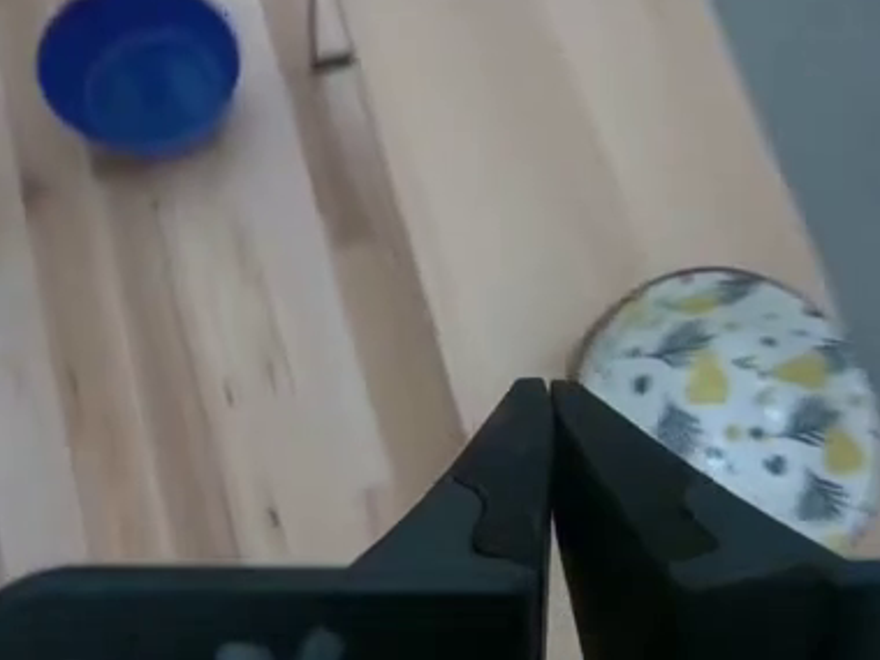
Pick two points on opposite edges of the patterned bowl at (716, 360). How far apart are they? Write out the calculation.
Actual size ≈ 11.3 cm
Edge pixels: (623, 299), (876, 467)
Size in pixels = √((876 - 623)² + (467 - 299)²) = 304 px
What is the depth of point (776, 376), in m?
0.31
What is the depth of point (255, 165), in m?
0.50
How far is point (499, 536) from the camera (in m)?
0.06
